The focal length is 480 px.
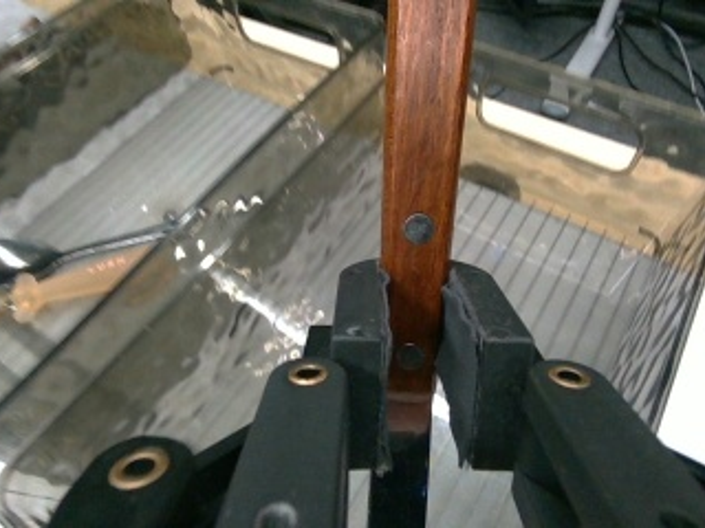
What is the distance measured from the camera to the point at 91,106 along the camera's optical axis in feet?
1.012

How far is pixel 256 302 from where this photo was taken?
221 millimetres

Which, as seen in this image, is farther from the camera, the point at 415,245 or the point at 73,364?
the point at 73,364

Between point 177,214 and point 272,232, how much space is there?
110 millimetres

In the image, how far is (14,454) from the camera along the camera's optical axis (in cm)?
15.6

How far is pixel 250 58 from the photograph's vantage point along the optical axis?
0.335m

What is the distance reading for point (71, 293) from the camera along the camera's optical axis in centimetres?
25.6

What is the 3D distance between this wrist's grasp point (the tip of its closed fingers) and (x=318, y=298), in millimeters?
140

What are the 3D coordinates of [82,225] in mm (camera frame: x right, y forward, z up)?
(-162, 290, 23)

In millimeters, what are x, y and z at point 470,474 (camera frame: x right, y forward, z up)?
(49, 198, -88)

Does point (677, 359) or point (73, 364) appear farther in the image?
point (73, 364)

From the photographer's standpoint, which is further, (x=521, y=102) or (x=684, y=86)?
(x=684, y=86)

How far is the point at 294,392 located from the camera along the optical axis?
0.063 meters

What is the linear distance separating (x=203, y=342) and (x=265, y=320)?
0.137 ft

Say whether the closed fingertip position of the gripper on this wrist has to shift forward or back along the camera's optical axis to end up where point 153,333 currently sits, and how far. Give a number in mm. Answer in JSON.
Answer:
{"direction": "forward", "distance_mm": 55}

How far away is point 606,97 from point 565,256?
80 millimetres

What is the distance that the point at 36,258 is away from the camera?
10.53 inches

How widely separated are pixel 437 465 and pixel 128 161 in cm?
26.4

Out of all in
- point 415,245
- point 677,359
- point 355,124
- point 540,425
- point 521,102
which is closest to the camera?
point 540,425

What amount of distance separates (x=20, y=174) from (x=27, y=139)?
22 mm

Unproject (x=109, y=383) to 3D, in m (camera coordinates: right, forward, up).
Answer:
(-0.080, 0.158, -0.039)

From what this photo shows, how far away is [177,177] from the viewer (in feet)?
1.000

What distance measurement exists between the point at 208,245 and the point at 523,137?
0.581 feet

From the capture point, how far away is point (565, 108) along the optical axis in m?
0.247

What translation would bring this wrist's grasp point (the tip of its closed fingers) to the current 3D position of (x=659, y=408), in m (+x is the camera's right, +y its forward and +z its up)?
(0.079, 0.026, -0.036)

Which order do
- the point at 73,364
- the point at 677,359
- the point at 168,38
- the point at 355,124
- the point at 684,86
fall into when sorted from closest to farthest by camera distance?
the point at 677,359 → the point at 73,364 → the point at 355,124 → the point at 168,38 → the point at 684,86

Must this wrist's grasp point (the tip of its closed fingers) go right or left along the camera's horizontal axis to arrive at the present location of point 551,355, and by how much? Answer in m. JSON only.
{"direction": "right", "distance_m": 0.082}
